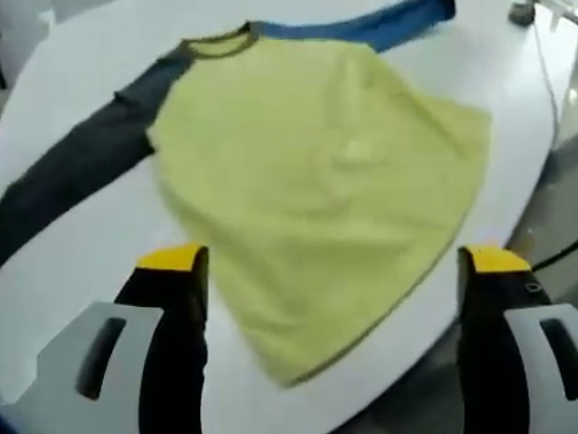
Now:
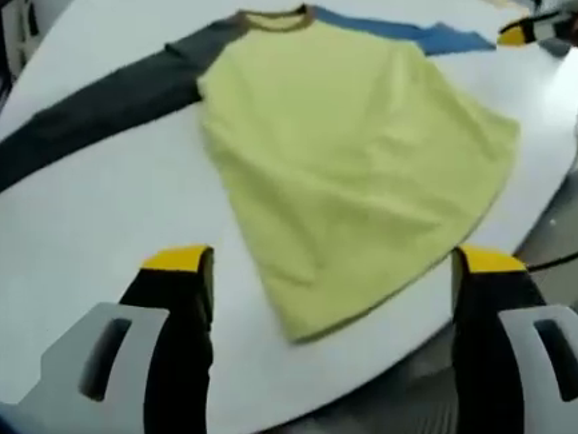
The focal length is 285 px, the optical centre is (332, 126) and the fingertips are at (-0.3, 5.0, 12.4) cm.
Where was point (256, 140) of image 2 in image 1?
[211, 188]
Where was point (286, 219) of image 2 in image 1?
[255, 268]
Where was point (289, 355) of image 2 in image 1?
[282, 399]
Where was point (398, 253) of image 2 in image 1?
[374, 281]
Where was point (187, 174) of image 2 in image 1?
[151, 232]
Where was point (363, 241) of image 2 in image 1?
[336, 275]
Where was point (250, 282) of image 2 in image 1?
[234, 332]
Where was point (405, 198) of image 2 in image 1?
[372, 221]
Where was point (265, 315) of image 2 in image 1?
[253, 364]
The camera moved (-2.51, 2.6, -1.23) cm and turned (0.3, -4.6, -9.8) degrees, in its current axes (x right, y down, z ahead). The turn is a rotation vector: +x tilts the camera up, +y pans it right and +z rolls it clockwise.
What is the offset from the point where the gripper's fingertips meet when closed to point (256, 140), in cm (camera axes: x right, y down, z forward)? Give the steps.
In image 1: (211, 188)
Lens distortion: too large to triangulate
Estimated depth: about 26.6 cm
Right of the camera = (x - centre x) * depth / focal length = (256 - 332) * 26.6 / 285 = -7.1 cm
Down from the camera = (y - centre y) * depth / focal length = (140 - 126) * 26.6 / 285 = 1.3 cm
From the fingertips = (right, down, depth) - fingertips = (-7.1, 1.3, 26.6) - (-0.3, 5.0, 12.4) = (-6.8, -3.7, 14.2) cm
Between the fingers? no
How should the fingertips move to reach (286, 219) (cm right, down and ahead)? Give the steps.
In image 1: (255, 268)
Lens distortion: too large to triangulate
Estimated depth: about 20.4 cm
Right of the camera: about -3.5 cm
Down from the camera: about 7.0 cm
From the fingertips = (right, down, depth) - fingertips = (-3.5, 7.0, 20.4) - (-0.3, 5.0, 12.4) = (-3.2, 2.0, 8.0) cm
Between the fingers? no
